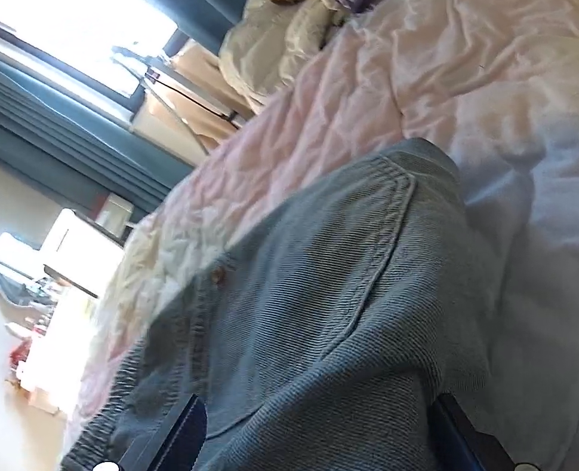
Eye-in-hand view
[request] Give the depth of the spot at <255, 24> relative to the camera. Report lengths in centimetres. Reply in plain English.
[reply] The spot at <255, 24> has a depth from the camera of 104.4 cm.
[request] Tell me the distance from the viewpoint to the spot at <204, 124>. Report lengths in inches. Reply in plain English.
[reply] Measured from the camera, the spot at <204, 124> is 56.3 in away.
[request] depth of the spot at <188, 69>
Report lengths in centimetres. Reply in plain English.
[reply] In this image, the depth of the spot at <188, 69> is roughly 142.5 cm.
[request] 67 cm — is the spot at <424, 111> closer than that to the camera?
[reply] yes
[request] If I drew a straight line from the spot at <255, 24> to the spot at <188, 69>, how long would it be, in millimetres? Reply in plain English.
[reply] Measured point to point, the spot at <255, 24> and the spot at <188, 69> are 494 mm apart.
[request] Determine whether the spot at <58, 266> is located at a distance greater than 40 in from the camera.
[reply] yes
